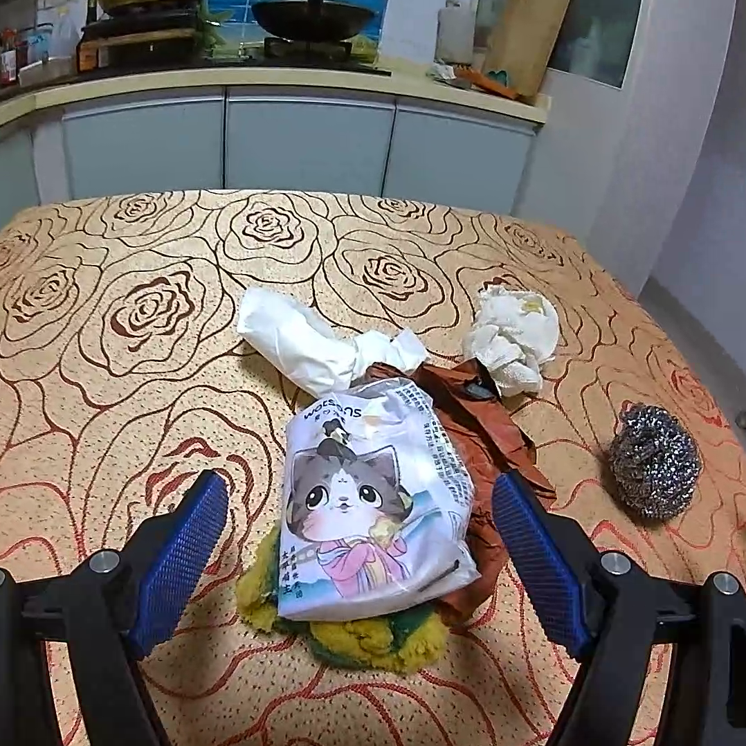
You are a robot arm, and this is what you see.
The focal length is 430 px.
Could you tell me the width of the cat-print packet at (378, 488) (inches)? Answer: 2.2 inches.
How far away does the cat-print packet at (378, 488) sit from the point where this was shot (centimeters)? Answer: 11.7 centimeters.
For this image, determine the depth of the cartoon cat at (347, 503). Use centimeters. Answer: 11.2 centimeters.
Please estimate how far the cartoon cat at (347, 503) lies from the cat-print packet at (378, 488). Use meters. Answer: 0.010 meters.
